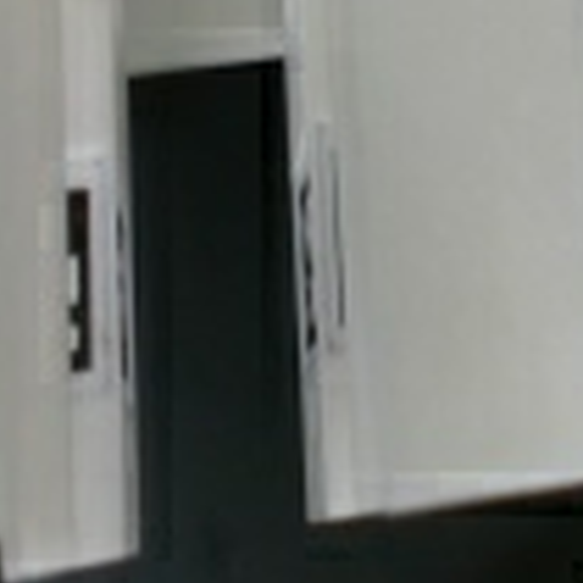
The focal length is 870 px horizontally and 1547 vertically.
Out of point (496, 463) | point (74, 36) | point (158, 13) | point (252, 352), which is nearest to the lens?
point (496, 463)

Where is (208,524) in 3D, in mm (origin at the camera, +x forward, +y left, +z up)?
(244, 23, -35)

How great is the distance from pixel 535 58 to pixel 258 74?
0.121 metres

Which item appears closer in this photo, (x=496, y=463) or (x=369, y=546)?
(x=496, y=463)

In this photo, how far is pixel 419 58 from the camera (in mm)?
110

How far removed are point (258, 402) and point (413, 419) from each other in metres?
0.136

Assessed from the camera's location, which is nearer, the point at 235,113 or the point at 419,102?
the point at 419,102

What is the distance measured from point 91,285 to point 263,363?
0.234ft

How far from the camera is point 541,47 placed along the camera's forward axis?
109 mm

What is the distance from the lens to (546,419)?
4.10 inches

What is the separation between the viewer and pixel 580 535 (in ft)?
0.825

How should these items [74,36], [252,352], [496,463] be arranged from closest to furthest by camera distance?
[496,463] → [74,36] → [252,352]

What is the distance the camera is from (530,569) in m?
0.253

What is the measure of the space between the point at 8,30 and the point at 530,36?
6.6cm

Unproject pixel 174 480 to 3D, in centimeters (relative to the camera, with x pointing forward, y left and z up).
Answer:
(24.1, 3.1, -2.8)

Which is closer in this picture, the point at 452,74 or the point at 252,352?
the point at 452,74

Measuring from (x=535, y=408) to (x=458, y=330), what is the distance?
0.010 metres

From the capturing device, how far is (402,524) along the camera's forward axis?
0.248 meters

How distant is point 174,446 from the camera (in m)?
0.239

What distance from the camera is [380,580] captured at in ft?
0.822

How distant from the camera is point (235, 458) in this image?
241 mm

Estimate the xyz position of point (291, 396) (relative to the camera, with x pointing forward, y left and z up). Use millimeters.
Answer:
(240, 0, -16)

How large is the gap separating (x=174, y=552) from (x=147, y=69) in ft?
0.252
